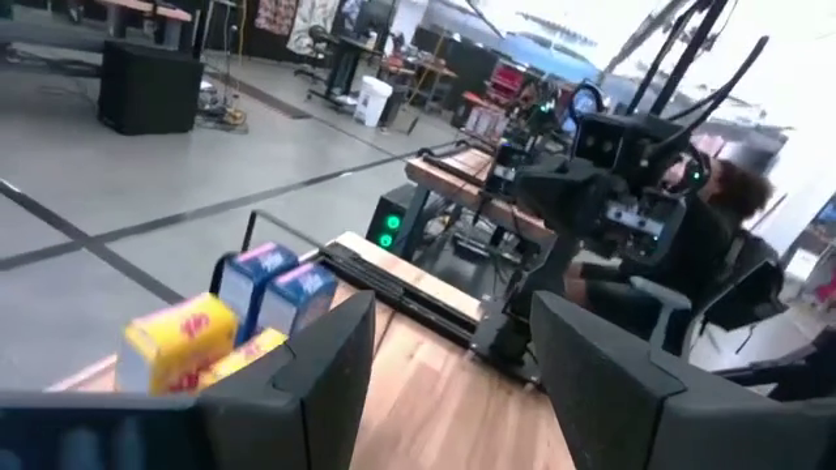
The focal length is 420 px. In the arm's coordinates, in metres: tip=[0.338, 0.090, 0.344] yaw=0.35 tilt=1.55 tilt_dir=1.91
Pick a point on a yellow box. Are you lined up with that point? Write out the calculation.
Yellow box: pixel (175, 341)
Where the gripper would land, going straight down: below the image
Gap right in the image ≈ -0.134 m
Gap up in the image ≈ 0.158 m
Image right, in the arm's axes = (cos(yaw), sin(yaw)) = (cos(0.35), sin(0.35)) = (0.939, 0.343)
Image up, in the arm's axes = (-sin(yaw), cos(yaw)) = (-0.343, 0.939)
Move = gap right × image right + gap up × image up = -0.134 × (0.939, 0.343) + 0.158 × (-0.343, 0.939) = (-0.180, 0.102) m
Goal = tip + move = (0.338, 0.090) + (-0.180, 0.102) = (0.158, 0.192) m
Length of the move = √((-0.180)² + 0.102²) = 0.207 m
Lined up (within 0.02 m)? 0.207 ≥ 0.02, so no
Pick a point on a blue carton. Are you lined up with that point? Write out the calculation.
Blue carton: pixel (301, 293)
Where the gripper would land, going straight down: below the image
Gap right in the image ≈ -0.070 m
Gap up in the image ≈ 0.264 m
Image right, in the arm's axes = (cos(yaw), sin(yaw)) = (cos(0.35), sin(0.35)) = (0.939, 0.343)
Image up, in the arm's axes = (-sin(yaw), cos(yaw)) = (-0.343, 0.939)
Move = gap right × image right + gap up × image up = -0.070 × (0.939, 0.343) + 0.264 × (-0.343, 0.939) = (-0.156, 0.224) m
Goal = tip + move = (0.338, 0.090) + (-0.156, 0.224) = (0.182, 0.314) m
Length of the move = √((-0.156)² + 0.224²) = 0.273 m
Lined up (within 0.02 m)? 0.273 ≥ 0.02, so no
